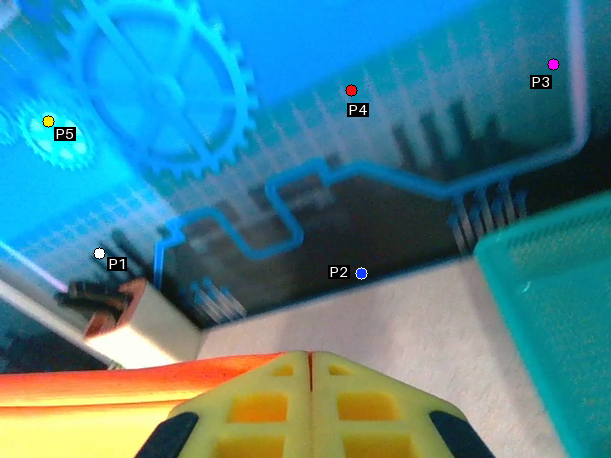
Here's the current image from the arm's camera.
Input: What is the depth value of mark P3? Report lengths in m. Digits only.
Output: 0.475
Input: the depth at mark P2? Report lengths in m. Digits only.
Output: 0.760
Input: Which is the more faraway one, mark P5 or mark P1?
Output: mark P1
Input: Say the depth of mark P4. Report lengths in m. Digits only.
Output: 0.522
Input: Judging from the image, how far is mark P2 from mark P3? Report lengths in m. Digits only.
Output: 0.462
